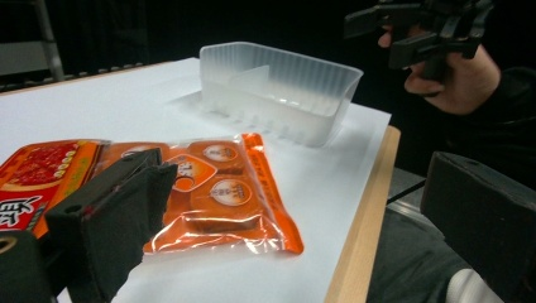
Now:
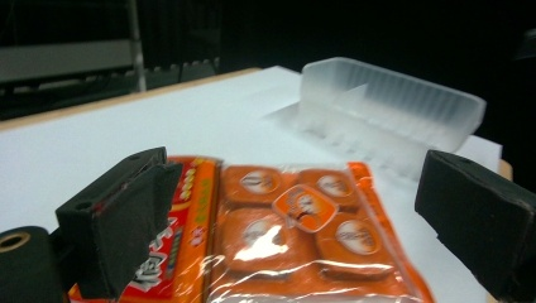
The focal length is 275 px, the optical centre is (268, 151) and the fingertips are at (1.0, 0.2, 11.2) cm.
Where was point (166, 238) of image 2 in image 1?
[26, 213]
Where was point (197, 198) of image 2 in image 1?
[71, 175]
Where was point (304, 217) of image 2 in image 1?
[179, 180]
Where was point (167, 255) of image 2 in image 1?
[22, 229]
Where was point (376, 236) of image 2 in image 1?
[248, 190]
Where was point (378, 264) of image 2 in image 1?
[246, 213]
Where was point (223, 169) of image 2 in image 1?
[105, 148]
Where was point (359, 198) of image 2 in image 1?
[244, 162]
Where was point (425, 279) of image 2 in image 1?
[294, 222]
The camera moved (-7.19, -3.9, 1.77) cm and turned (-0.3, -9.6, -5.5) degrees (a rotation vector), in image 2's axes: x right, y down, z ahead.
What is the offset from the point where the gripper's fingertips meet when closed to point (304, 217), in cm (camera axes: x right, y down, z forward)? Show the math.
Match in image 1: (179, 180)
Lens distortion: small
Corrected for the turn = (179, 180) rotated by (0.3, 9.6, 5.5) degrees = (226, 171)
Disparity in x = 226 - 304 = -78 px
Pixels from centre = 226 - 268 = -42 px
Depth = (focal length * move right - pixels from centre * move ahead) / disparity = (275 * (-7.19) - (-42) * 1.77) / (-78) = (-1977.25 - (-74.34)) / (-78) = -1902.91 / (-78) = 24.4 cm
Right of the camera = (x - centre x) * depth / focal length = (304 - 268) * 24.4 / 275 = 3.2 cm
Down from the camera = (y - centre y) * depth / focal length = (217 - 151) * 24.4 / 275 = 5.9 cm
Offset = (right, down, depth) - fingertips = (3.2, 5.9, 24.4) - (1.0, 0.2, 11.2) = (2.2, 5.7, 13.2) cm
Between the fingers? no
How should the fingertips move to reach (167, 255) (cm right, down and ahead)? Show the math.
Match in image 1: (22, 229)
Lens distortion: small
Corrected for the turn = (22, 229) rotated by (0.3, 9.6, 5.5) degrees = (90, 199)
Disparity in x = 90 - 167 = -77 px
Pixels from centre = 90 - 268 = -178 px
Depth = (focal length * move right - pixels from centre * move ahead) / disparity = (275 * (-7.19) - (-178) * 1.77) / (-77) = (-1977.25 - (-315.06)) / (-77) = -1662.19 / (-77) = 21.6 cm
Right of the camera = (x - centre x) * depth / focal length = (167 - 268) * 21.6 / 275 = -7.9 cm
Down from the camera = (y - centre y) * depth / focal length = (255 - 151) * 21.6 / 275 = 8.2 cm
Offset = (right, down, depth) - fingertips = (-7.9, 8.2, 21.6) - (1.0, 0.2, 11.2) = (-8.9, 8.0, 10.4) cm
Between the fingers? no
